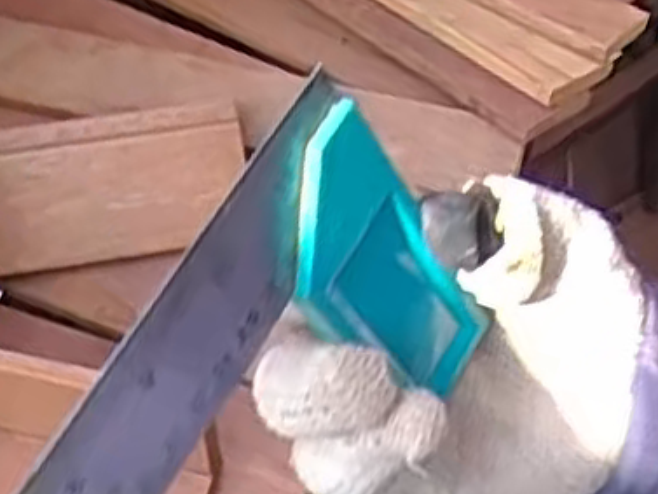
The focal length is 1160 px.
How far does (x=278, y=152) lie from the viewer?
25.9cm

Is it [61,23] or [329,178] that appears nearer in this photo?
[329,178]

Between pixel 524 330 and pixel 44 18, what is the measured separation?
0.559 meters

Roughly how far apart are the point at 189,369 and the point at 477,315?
0.104 metres

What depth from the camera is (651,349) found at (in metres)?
0.339

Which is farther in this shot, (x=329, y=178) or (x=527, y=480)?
(x=527, y=480)

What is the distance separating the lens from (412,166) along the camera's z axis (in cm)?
66.4

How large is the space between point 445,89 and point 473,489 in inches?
15.84

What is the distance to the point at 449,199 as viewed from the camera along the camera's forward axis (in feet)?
0.973

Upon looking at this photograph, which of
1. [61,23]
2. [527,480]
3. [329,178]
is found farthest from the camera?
[61,23]

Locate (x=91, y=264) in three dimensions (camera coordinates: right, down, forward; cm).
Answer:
(-12.9, 1.0, 64.0)

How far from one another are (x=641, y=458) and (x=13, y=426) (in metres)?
0.331

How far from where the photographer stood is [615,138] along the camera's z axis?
5.427 ft

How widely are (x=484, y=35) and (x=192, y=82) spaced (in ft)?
0.596

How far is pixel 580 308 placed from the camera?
33.4 centimetres

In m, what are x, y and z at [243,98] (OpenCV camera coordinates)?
(-0.052, -0.091, 0.716)

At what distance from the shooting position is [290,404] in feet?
0.943

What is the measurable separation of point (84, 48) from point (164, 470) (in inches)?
21.01

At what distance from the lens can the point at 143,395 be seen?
0.244m

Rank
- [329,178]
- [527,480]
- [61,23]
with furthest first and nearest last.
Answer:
[61,23]
[527,480]
[329,178]

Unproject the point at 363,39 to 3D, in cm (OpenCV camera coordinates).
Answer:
(2.3, -13.3, 73.9)

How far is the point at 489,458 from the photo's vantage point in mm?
334
